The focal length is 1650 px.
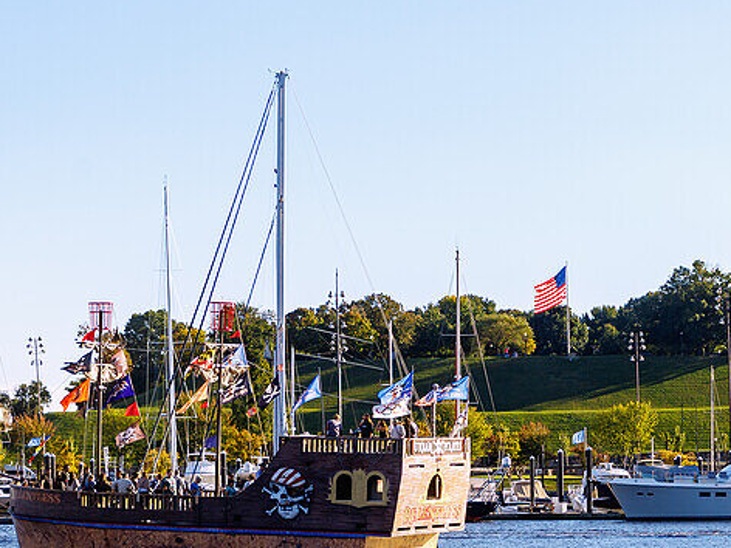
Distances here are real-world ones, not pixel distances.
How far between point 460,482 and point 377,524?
18.6ft

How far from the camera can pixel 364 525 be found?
2631 inches

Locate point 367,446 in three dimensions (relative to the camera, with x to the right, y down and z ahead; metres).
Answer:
(0.09, 6.99, 66.58)

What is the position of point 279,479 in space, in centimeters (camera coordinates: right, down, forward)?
(-354, 847, 6776)

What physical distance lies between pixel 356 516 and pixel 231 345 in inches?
512

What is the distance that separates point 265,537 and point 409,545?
20.1 feet

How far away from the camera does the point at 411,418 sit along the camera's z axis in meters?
73.4

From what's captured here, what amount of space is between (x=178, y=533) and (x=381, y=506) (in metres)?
9.42

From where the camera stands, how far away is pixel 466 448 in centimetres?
7222

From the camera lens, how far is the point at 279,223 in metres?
74.4

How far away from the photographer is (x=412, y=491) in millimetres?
67505

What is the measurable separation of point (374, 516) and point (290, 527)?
3572 millimetres

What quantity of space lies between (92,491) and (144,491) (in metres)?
2.57

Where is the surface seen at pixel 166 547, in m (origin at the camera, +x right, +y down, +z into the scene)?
(-8.59, 11.82, 70.76)

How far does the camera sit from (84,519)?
72905 millimetres

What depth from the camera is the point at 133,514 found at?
71.4 metres

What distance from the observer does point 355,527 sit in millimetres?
66865

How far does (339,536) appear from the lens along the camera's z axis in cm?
6695
